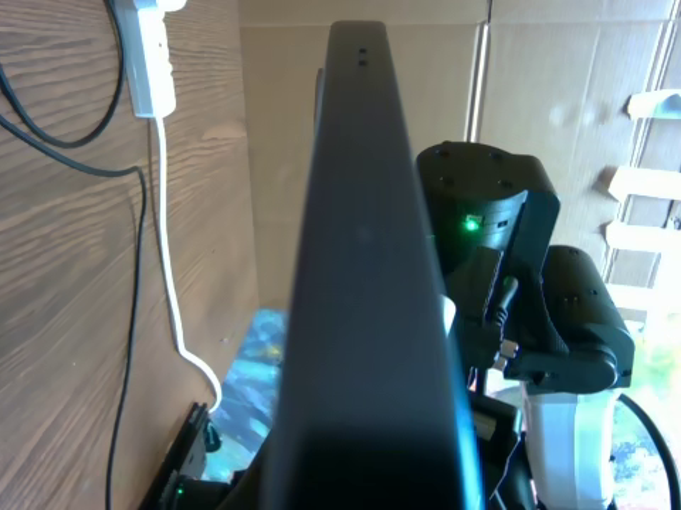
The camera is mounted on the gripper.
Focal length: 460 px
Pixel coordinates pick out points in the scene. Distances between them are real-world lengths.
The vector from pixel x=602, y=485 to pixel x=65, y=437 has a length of 17.1 in.
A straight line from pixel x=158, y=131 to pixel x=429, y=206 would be 15.6 in long.
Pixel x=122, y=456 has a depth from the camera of 18.5 in.
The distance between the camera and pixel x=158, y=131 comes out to 20.0 in.
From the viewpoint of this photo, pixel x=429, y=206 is 8.8 in away.
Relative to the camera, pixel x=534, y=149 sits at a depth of 35.6 in.
